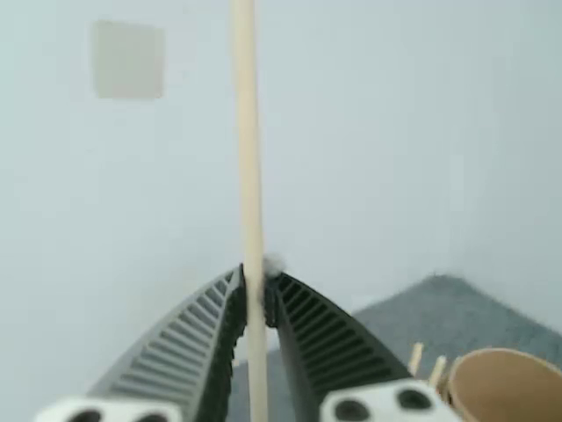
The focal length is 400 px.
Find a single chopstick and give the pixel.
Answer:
(248, 132)

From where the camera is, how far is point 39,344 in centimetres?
40.1

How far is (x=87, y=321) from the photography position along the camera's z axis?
422 millimetres

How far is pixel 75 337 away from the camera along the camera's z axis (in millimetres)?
421
